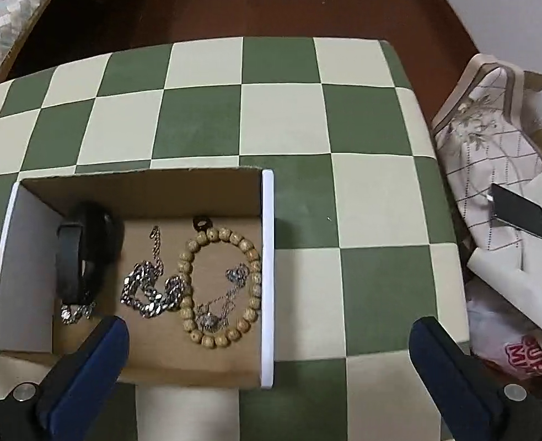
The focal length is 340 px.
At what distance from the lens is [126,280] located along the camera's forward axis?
0.24 meters

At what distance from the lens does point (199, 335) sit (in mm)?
224

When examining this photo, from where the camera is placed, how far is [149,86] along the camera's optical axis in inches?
12.06

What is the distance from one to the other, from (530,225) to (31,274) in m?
0.74

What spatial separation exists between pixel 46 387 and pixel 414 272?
247 millimetres

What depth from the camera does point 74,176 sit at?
0.637 ft

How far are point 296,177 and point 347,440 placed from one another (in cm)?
20.7

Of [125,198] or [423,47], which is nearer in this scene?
[125,198]

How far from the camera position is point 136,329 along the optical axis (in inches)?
8.98

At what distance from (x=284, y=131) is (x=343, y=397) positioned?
218 millimetres

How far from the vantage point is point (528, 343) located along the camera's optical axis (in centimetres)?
46.9

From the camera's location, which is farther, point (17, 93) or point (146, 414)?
point (17, 93)

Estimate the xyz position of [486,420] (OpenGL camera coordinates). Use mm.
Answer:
(51, -47, -58)

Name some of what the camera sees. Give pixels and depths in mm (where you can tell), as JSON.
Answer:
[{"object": "cardboard box", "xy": [139, 190], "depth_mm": 214}, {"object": "black strap", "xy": [78, 256], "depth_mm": 197}, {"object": "glossy green-and-cream checked table", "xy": [216, 107], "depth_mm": 296}, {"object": "heavy silver chain", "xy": [153, 289]}]

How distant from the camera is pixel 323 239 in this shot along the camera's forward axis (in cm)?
25.5

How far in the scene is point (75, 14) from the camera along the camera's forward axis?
102.2 cm

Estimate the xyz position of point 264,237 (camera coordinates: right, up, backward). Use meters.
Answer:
(-0.003, -0.009, -0.179)

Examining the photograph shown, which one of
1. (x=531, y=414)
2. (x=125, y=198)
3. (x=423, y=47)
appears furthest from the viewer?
(x=423, y=47)
